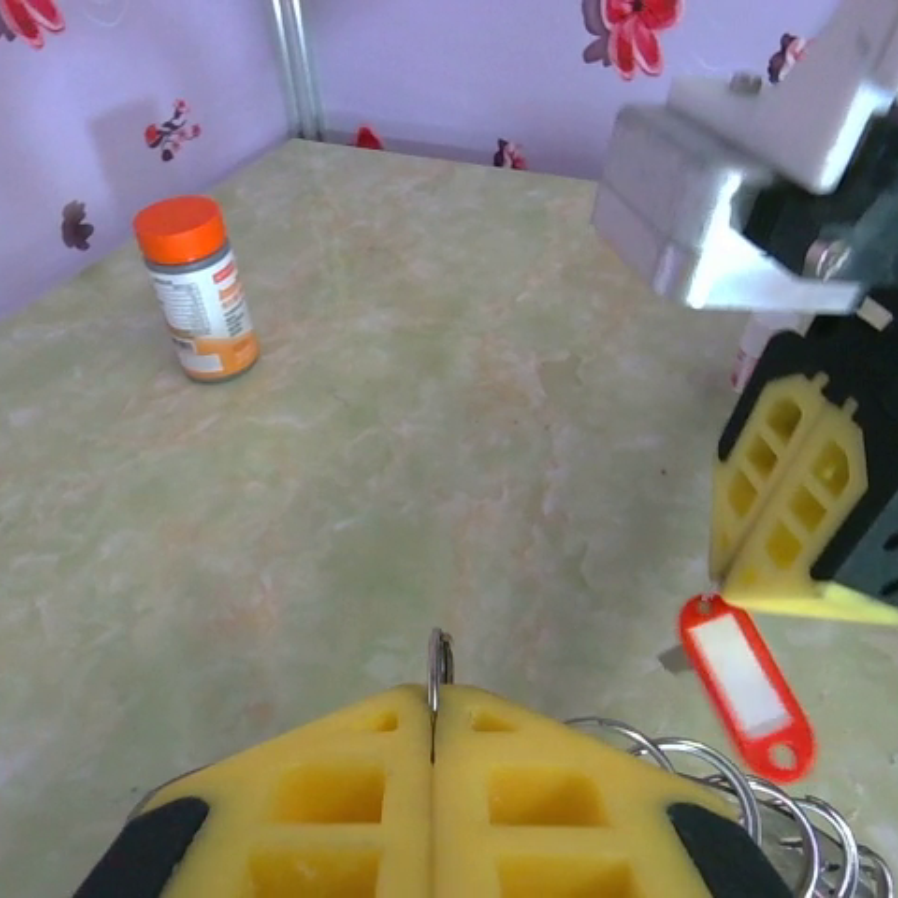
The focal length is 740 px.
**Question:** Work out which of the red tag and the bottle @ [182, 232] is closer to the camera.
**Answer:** The red tag.

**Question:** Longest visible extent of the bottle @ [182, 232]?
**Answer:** ~4.5 inches.

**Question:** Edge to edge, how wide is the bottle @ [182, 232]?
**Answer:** ~1.9 inches.

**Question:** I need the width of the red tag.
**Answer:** ~0.8 inches.

